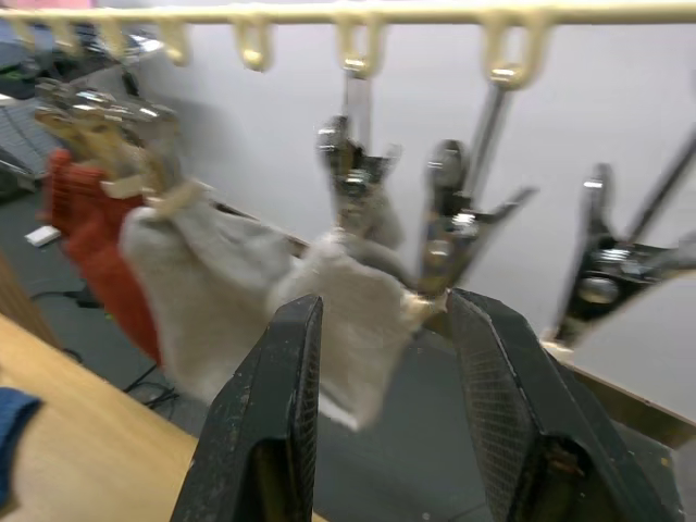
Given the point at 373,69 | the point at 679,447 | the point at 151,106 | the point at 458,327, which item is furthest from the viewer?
the point at 679,447

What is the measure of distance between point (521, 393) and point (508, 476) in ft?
0.051

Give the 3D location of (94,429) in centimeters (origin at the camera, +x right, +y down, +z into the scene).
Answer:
(-19.6, 13.4, 32.8)

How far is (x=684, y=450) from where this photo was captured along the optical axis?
90.3 centimetres

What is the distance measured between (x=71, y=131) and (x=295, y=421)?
228mm

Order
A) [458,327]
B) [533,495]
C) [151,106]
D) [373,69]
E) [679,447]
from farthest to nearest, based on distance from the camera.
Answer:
1. [679,447]
2. [151,106]
3. [373,69]
4. [458,327]
5. [533,495]

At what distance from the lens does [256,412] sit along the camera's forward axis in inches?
2.53

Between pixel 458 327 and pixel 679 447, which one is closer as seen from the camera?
pixel 458 327

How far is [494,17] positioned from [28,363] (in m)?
0.433

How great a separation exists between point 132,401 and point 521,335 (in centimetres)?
35.5

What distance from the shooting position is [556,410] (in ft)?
0.206

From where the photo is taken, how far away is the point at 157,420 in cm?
33.4

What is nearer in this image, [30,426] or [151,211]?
[151,211]

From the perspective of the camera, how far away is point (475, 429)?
0.085 meters

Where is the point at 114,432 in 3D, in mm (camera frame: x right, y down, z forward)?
(-179, 136, 326)

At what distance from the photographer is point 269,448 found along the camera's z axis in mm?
60

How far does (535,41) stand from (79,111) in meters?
0.211

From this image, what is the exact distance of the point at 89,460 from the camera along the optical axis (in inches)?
12.20

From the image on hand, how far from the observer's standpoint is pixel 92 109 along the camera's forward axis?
211 mm

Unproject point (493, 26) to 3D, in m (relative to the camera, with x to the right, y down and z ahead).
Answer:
(0.040, -0.062, 0.114)

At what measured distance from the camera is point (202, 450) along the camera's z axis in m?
0.061

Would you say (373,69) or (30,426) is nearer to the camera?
(373,69)

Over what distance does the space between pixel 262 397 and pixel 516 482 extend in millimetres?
42
